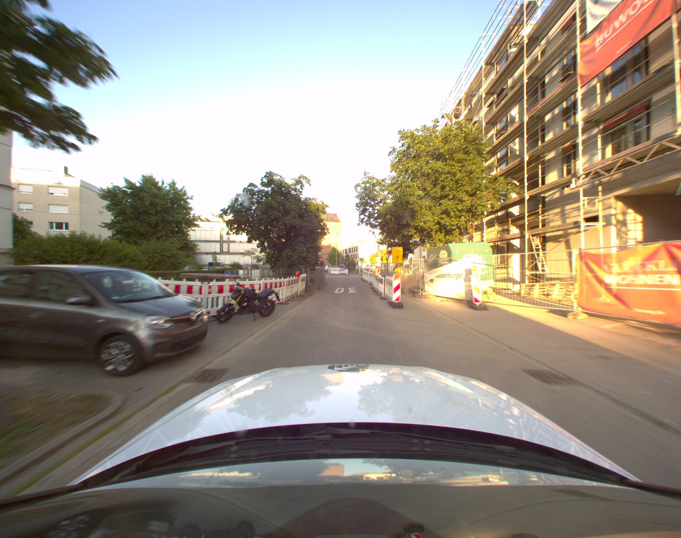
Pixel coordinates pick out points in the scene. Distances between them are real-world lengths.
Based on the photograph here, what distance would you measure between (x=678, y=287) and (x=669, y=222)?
7.74m

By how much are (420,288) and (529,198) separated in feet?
25.3

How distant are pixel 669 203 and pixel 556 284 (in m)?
4.87

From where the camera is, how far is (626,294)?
6.17m

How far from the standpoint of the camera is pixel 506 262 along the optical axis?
17107mm

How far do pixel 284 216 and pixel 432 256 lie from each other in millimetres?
9300

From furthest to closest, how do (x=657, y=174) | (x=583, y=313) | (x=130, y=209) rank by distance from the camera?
(x=130, y=209) → (x=657, y=174) → (x=583, y=313)

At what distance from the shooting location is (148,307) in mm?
3894

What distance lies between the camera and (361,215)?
17.3 metres

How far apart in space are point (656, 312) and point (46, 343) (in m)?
11.4

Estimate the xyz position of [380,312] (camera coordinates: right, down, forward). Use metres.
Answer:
(1.22, 1.52, 8.76)

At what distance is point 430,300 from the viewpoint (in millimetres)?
11773

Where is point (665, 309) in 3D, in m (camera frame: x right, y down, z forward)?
(6.93, 0.89, 5.51)

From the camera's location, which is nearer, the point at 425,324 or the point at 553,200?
the point at 425,324

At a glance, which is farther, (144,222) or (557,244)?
(144,222)

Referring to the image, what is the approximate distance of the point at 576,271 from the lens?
24.6ft

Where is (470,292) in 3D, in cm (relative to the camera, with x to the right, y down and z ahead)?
(505, 101, 1030)

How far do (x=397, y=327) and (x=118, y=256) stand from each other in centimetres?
1291

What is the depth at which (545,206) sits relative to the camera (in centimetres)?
1354

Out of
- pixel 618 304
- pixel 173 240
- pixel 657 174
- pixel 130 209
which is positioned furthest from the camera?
pixel 173 240

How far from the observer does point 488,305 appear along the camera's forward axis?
32.3ft

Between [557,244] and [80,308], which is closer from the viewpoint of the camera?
[80,308]

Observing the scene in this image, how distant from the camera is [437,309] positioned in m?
9.36
